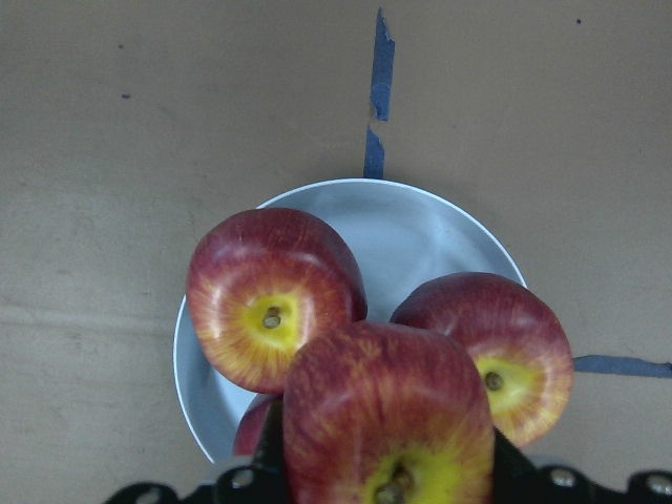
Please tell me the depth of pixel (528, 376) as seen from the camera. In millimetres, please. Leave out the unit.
190
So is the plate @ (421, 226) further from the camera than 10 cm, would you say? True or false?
true
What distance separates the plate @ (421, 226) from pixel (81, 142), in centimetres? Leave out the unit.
17.8
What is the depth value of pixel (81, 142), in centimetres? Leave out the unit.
24.7
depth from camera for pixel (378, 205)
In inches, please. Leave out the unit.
9.3
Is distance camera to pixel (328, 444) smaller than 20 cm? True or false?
true
